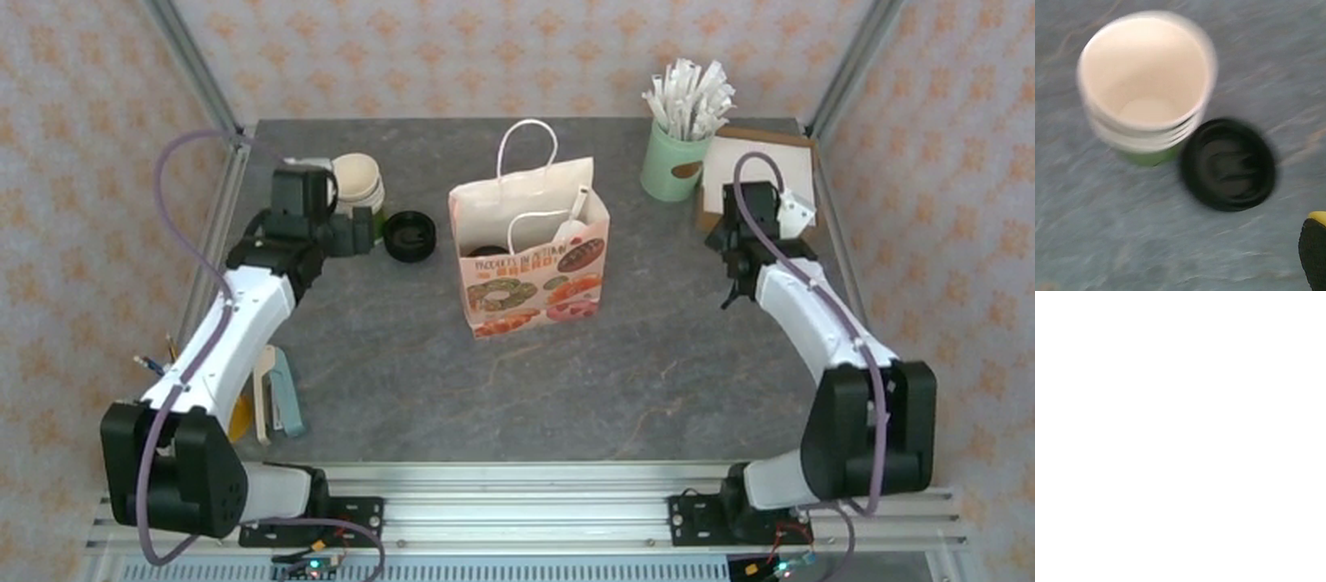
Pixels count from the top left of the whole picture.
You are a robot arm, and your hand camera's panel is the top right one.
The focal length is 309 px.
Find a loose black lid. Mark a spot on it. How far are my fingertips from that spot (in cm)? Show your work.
Where the fingertips would meet: at (1150, 225), depth ≈ 9.4 cm
Loose black lid: at (1228, 165), depth ≈ 30.7 cm
Ahead = object depth - fingertip depth = 30.7 - 9.4 = 21.3 cm
Right of the fingertips ≈ 8.1 cm
Down from the fingertips ≈ 1.9 cm
Straight-line distance = √(ahead² + right² + down²) = √(21.3² + 8.1² + 1.9²) = 22.9 cm
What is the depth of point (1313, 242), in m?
0.09
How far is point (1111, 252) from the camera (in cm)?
30.1
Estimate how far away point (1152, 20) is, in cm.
21.4
